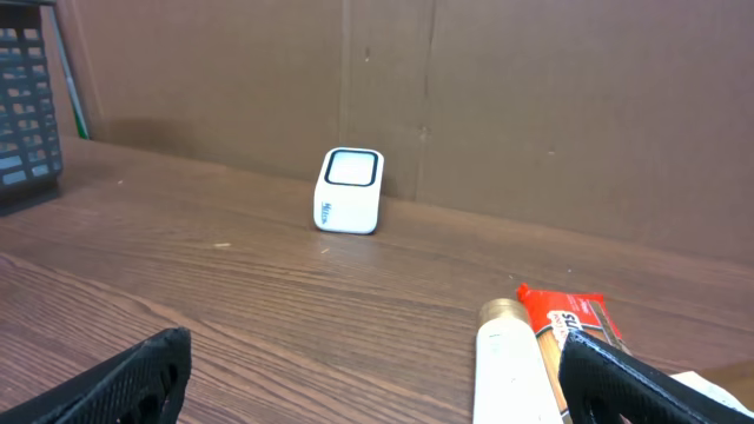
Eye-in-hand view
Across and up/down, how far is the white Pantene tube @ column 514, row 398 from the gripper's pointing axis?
Right by 9.3 centimetres and down by 14.8 centimetres
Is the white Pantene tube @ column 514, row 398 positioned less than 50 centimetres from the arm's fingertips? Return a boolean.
True
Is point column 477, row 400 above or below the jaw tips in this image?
Below
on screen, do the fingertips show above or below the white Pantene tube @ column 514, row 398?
Above
